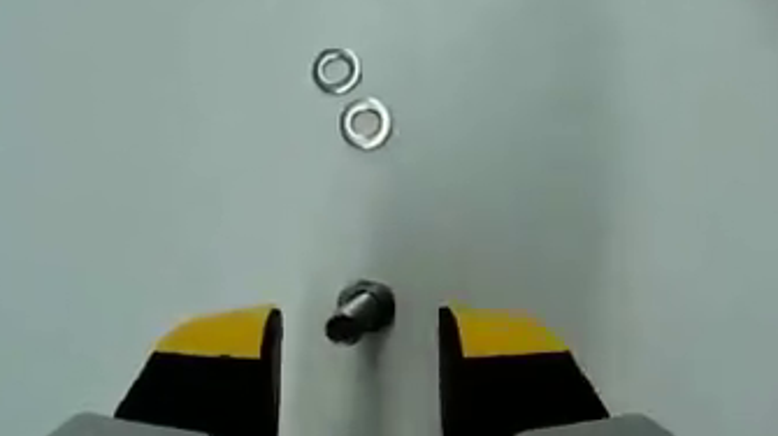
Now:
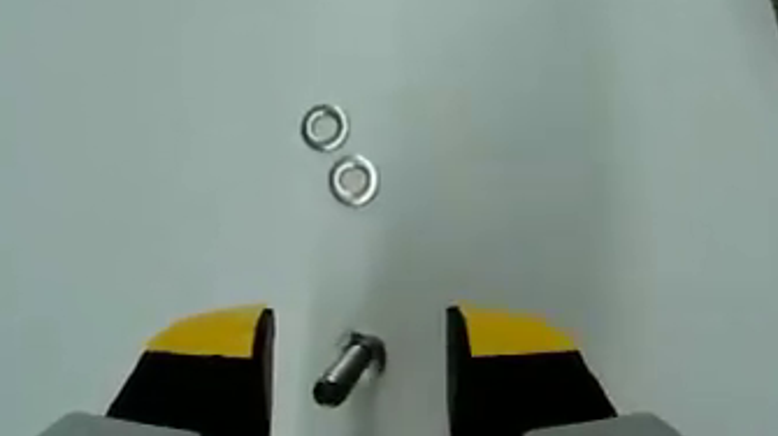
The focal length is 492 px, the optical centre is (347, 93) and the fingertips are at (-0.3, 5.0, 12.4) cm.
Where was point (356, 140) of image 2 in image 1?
[368, 82]
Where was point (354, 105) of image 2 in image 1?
[365, 50]
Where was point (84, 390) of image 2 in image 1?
[83, 369]
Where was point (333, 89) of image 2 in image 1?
[345, 34]
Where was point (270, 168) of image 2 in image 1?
[278, 127]
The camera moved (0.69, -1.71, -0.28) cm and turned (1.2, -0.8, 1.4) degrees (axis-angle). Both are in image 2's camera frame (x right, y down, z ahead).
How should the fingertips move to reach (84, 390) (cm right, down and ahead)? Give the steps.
Same point in image 1: (83, 369)
Lens distortion: too large to triangulate
Depth by eye ≈ 18.1 cm
Right of the camera ≈ -12.8 cm
Down from the camera ≈ 14.5 cm
Offset = (right, down, depth) − fingertips = (-12.8, 14.5, 18.1) − (-0.3, 5.0, 12.4) = (-12.5, 9.5, 5.7) cm
Is that point where the fingertips would close? no
